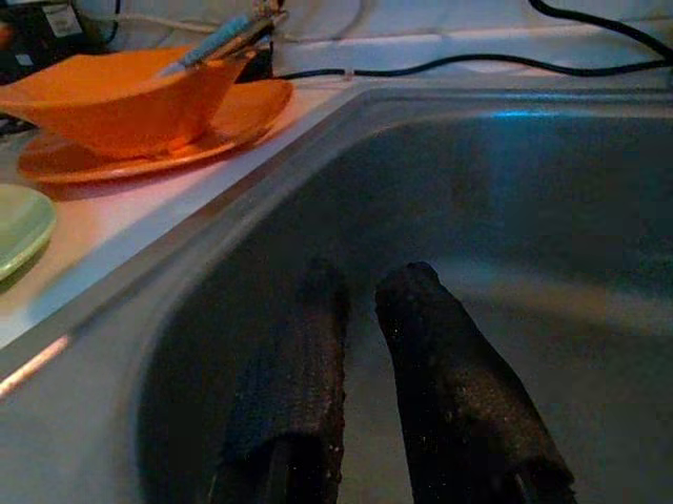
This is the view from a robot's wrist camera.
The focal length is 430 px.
> So how far away from us is pixel (535, 330) in this picture? Roughly is fine. Answer in a sentence.
Pixel (535, 330) sits 329 mm from the camera.
> From where the camera sits, does pixel (197, 210) lie nearer than pixel (630, 101)?
Yep.
> What's the camera's distance to pixel (251, 129)? Roughly is fine. Answer in a sentence.
The depth of pixel (251, 129) is 294 mm.
> closer to camera: pixel (174, 165) or pixel (371, 46)? Answer in a sentence.
Of pixel (371, 46) and pixel (174, 165), the one nearer the lens is pixel (174, 165).
> Estimate the camera's range to pixel (185, 131). Roughly is fine. Answer in a sentence.
From the viewpoint of this photo, pixel (185, 131) is 291 mm away.
